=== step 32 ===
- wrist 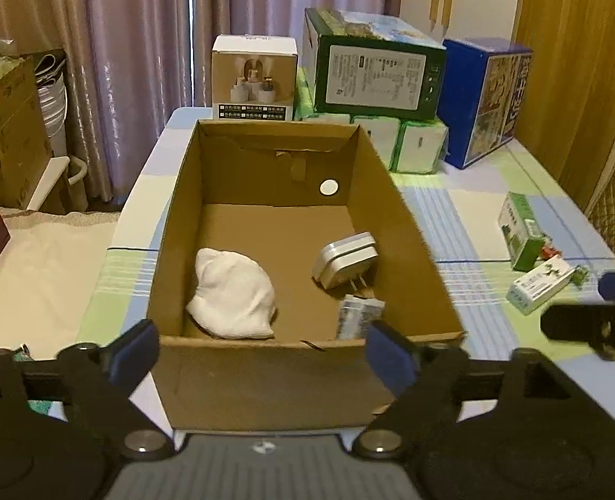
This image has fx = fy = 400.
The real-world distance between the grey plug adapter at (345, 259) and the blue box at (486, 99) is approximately 45.3 centimetres.
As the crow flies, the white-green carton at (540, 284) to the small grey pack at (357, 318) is 26.4 centimetres.
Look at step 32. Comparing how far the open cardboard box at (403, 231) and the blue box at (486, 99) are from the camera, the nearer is the open cardboard box.
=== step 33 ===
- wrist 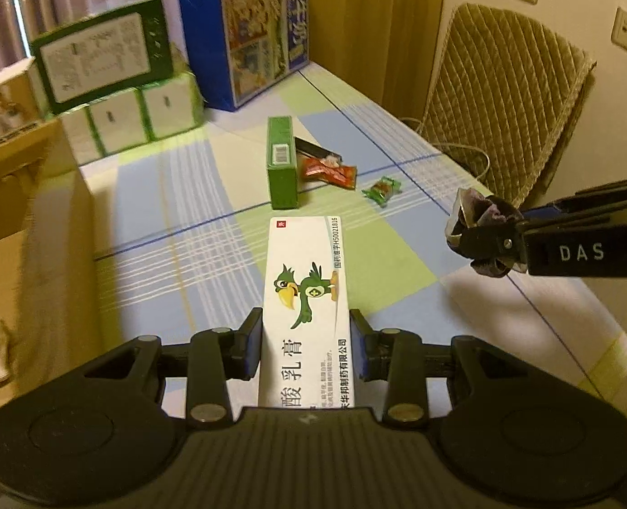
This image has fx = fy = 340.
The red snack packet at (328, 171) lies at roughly 39.6 centimetres from the camera.
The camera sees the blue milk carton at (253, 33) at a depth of 47.4 centimetres.
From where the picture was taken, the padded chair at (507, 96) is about 66.5 centimetres away.
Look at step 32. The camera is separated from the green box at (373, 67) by 55.3 centimetres.
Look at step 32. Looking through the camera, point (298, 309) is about 42.9 centimetres away.
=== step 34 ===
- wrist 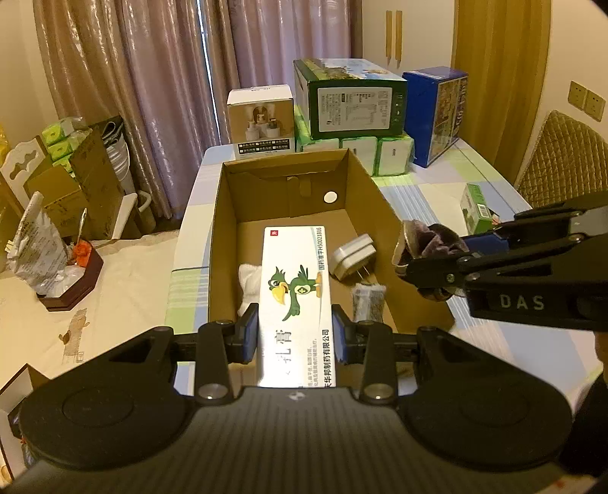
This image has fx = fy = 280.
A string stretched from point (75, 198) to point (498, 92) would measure 157.7 centimetres.
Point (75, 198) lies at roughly 81.8 centimetres from the camera.
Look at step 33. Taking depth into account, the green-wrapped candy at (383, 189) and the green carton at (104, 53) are 42.0 centimetres apart.
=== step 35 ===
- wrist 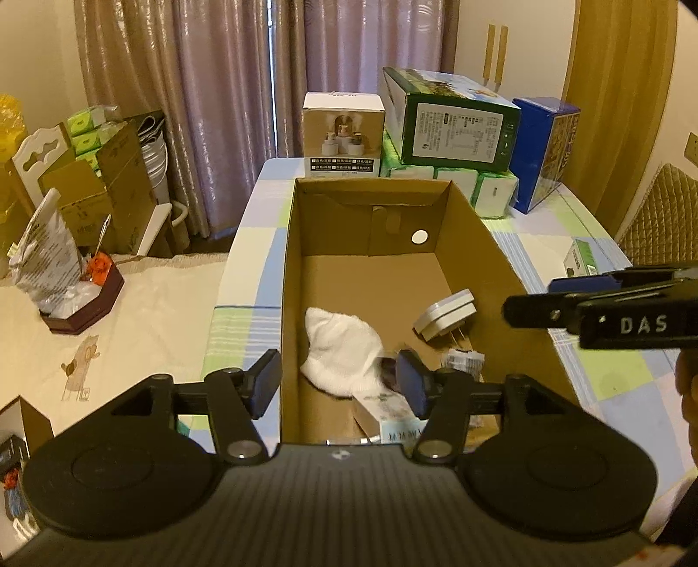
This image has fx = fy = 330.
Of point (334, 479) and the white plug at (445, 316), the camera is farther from the white plug at (445, 316).
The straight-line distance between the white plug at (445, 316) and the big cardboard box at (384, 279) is 13.4 centimetres.
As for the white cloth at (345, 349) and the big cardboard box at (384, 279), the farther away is the big cardboard box.
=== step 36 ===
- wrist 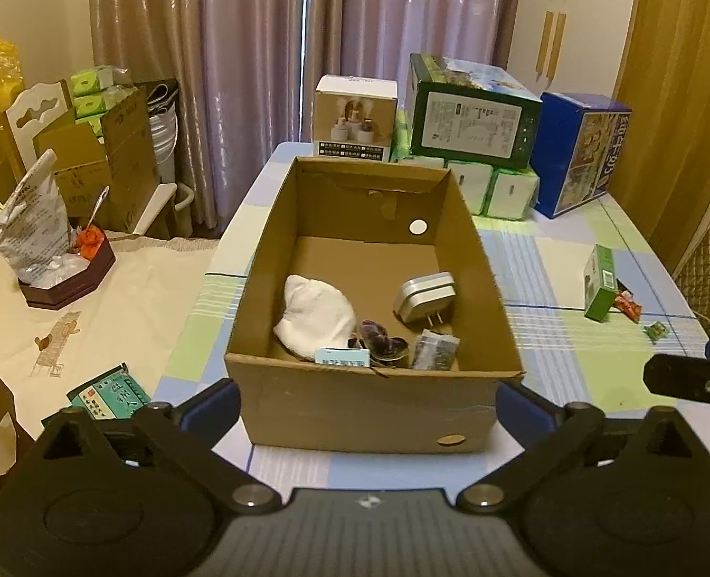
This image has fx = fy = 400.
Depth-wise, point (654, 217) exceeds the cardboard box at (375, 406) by 59.7 centimetres.
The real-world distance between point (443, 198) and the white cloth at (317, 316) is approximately 25.0 centimetres.
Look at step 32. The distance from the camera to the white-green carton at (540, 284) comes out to 45.8 centimetres.
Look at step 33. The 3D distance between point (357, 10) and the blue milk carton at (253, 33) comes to 36.9 centimetres.
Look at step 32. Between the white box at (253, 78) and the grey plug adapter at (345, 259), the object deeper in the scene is the white box.
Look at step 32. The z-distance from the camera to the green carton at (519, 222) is 51.2 centimetres.
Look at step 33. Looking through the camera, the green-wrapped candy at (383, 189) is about 38.0 centimetres away.
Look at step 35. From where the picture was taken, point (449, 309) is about 33.6 centimetres away.
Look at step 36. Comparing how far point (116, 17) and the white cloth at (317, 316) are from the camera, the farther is point (116, 17).
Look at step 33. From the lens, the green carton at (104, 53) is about 33.6 centimetres away.
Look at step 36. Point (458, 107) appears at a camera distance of 54.3 centimetres.
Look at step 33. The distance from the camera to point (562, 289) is 29.7 centimetres.
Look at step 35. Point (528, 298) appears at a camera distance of 17.2 centimetres.
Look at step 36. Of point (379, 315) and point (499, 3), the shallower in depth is point (379, 315).
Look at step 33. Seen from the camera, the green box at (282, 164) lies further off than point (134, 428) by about 28.5 centimetres.
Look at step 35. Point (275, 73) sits 121.7 centimetres from the camera.
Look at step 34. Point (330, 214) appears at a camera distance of 52.3 centimetres.
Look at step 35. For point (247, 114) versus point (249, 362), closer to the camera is point (249, 362).
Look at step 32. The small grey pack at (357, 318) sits 39.2 centimetres from the camera.
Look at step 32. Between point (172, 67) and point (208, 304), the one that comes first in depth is point (208, 304).
